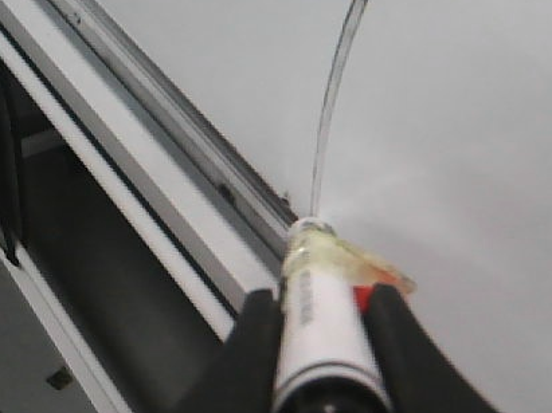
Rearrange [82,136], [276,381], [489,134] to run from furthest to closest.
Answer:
[82,136] → [489,134] → [276,381]

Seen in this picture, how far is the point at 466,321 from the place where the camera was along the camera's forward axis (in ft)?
0.589

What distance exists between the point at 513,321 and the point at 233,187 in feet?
0.378

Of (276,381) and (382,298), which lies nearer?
(276,381)

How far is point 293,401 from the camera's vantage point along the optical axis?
0.248 ft

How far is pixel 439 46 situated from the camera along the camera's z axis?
14.8 centimetres

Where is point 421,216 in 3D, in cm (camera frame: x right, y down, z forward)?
(4.0, 0.3, 17.8)

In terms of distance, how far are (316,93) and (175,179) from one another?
4.53 inches

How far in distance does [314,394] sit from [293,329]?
18 millimetres

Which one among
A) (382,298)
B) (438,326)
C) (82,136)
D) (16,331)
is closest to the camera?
(382,298)

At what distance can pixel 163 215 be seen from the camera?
29.7 centimetres

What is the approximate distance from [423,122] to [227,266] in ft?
0.414

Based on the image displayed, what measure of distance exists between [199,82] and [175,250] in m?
0.118

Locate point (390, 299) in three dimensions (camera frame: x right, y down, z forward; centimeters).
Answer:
(1.9, 1.5, 10.7)

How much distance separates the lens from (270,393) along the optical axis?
83mm

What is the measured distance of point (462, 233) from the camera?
16.7cm

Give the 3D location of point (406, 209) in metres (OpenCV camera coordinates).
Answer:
(0.036, 0.001, 0.182)

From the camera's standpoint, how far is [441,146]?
0.529 feet

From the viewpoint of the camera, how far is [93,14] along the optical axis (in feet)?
0.920

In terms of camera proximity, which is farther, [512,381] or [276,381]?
[512,381]

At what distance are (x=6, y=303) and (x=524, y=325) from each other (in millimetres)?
1153

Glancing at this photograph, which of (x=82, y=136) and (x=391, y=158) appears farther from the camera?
(x=82, y=136)

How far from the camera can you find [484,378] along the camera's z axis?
183mm
